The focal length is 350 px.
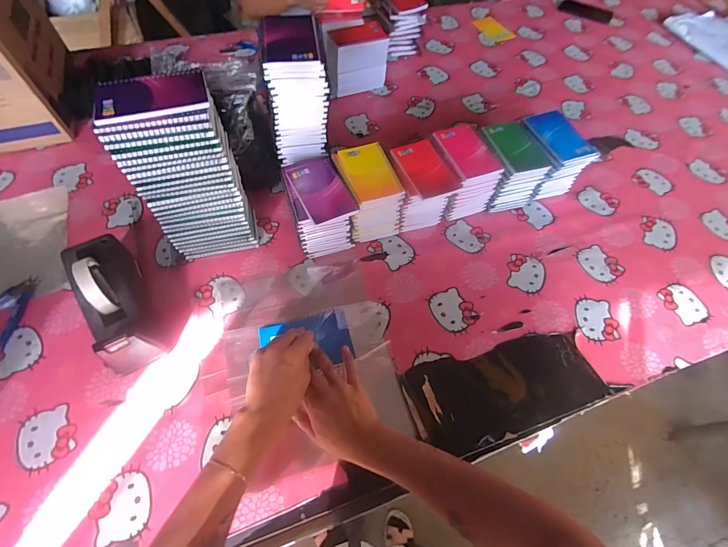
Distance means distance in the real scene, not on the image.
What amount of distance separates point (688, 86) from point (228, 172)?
129.3cm

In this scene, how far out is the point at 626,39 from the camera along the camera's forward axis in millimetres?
1131

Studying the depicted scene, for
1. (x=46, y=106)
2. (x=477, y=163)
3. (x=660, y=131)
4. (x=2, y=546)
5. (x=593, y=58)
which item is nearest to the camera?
(x=2, y=546)

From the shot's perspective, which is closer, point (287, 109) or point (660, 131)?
point (287, 109)

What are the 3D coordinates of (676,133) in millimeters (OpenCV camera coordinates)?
(811, -361, 920)

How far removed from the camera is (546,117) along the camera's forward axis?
0.731 meters

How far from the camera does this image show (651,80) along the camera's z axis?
1.030 metres

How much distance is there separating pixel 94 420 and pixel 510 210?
825 mm

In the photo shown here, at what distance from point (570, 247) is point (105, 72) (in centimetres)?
112.4

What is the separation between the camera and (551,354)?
0.605 m

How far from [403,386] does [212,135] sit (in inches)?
17.92

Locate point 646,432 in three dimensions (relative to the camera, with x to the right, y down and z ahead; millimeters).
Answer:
(1146, 644, 1437)

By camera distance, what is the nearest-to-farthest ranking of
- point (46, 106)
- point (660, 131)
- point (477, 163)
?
point (477, 163) < point (46, 106) < point (660, 131)

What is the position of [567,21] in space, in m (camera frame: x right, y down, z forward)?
(0.686, -0.851, 1.198)

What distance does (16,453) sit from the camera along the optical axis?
0.492m

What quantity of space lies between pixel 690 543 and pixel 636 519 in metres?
0.160

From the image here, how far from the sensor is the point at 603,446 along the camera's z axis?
1.414 meters

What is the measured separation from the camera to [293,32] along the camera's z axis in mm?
541

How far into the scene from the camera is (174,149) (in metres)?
0.471

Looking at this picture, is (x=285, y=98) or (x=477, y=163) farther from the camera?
(x=477, y=163)

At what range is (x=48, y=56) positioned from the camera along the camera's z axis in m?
0.800

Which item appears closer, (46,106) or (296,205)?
(296,205)

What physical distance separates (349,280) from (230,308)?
213 mm
